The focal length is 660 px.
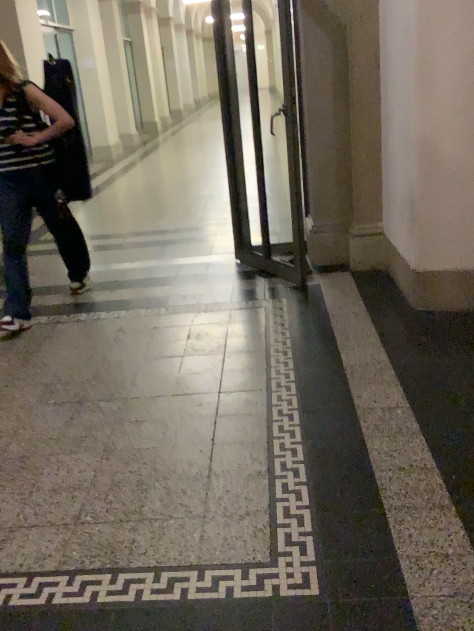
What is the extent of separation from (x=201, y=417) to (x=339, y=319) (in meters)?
1.10

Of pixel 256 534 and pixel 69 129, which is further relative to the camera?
pixel 69 129

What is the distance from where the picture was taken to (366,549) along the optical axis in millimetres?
1829

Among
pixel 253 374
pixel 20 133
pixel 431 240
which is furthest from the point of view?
pixel 20 133

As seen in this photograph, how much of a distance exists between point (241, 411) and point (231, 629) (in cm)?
105

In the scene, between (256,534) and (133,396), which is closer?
(256,534)

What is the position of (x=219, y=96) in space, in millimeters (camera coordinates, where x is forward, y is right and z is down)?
(4371, -116, -1484)

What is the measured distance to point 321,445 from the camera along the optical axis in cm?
234

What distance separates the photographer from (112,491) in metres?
2.19

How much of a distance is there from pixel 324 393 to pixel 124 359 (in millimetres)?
1024

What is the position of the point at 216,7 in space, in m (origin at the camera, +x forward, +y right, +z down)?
(4.27, -0.13, -2.05)

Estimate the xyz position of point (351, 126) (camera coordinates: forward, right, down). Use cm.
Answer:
(400, 70, -116)

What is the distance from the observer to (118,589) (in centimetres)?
177

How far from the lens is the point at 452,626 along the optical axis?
1.57 metres

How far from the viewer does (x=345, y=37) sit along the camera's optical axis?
12.6ft

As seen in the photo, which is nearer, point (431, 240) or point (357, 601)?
point (357, 601)

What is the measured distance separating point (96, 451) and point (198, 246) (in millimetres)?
2684

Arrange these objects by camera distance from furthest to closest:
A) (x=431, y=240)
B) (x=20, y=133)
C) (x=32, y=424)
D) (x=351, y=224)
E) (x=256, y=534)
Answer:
(x=351, y=224) > (x=20, y=133) > (x=431, y=240) > (x=32, y=424) > (x=256, y=534)

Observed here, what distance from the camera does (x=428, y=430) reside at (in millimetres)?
2374

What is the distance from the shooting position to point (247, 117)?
4.43 m

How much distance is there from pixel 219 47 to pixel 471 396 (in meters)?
2.93

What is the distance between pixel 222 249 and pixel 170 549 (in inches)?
121

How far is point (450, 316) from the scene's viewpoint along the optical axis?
130 inches
